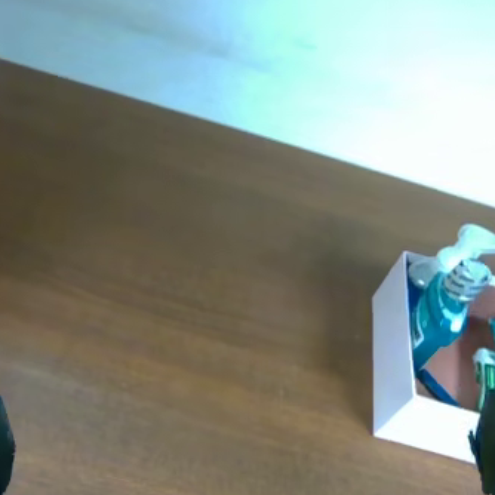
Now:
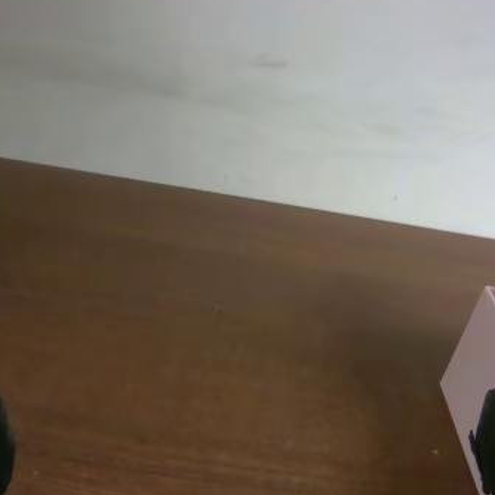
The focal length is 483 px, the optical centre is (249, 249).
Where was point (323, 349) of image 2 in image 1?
[307, 268]
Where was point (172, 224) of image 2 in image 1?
[217, 161]
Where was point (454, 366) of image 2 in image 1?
[381, 290]
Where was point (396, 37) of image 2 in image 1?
[402, 40]
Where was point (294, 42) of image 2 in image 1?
[324, 32]
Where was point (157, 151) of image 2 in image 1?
[209, 97]
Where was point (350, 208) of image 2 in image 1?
[349, 157]
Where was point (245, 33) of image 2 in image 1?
[287, 20]
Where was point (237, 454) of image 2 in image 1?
[250, 323]
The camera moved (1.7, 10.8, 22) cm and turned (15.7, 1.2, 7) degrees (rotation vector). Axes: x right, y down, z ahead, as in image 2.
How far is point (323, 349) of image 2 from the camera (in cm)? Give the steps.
Match in image 1: (307, 268)
Lens distortion: small
Corrected for the turn = (307, 268) rotated by (-15.7, -1.2, -7) degrees = (310, 398)
Disparity in y = 398 - 349 = 49 px
Pixels from centre = 398 - 249 = 149 px
Depth = (focal length * move down - pixels from centre * move ahead) / disparity = (483 * 10.8 - 149 * 22) / 49 = (5216.4 - 3278) / 49 = 1938.4 / 49 = 39.6 cm
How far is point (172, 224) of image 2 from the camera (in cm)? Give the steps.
Match in image 1: (217, 161)
Lens distortion: small
Corrected for the turn = (217, 161) rotated by (-15.7, -1.2, -7) degrees = (205, 299)
Disparity in y = 299 - 224 = 75 px
Pixels from centre = 299 - 249 = 50 px
Depth = (focal length * move down - pixels from centre * move ahead) / disparity = (483 * 10.8 - 50 * 22) / 75 = (5216.4 - 1100) / 75 = 4116.4 / 75 = 54.9 cm
